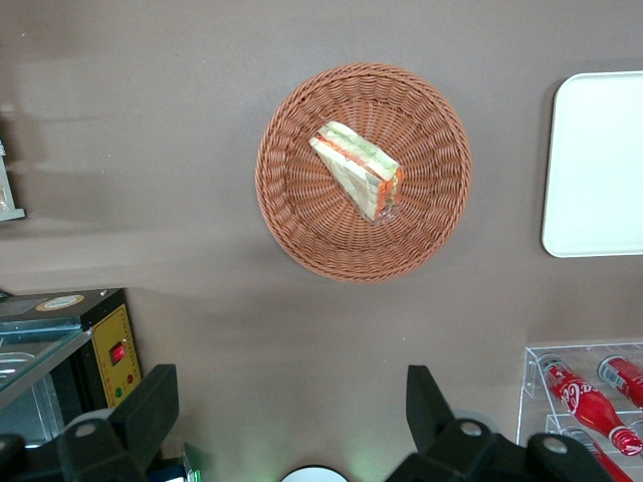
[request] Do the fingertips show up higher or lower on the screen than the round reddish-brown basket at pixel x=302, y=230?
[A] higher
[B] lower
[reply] [B] lower
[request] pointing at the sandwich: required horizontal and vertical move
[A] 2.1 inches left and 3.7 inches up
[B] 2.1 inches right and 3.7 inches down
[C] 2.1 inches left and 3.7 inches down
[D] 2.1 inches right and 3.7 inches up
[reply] [D] 2.1 inches right and 3.7 inches up
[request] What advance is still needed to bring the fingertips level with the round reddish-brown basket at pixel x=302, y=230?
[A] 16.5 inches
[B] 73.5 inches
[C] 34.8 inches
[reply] [A] 16.5 inches
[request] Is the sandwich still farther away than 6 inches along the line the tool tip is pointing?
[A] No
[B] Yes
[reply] [B] Yes
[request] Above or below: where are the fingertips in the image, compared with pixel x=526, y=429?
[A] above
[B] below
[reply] [A] above
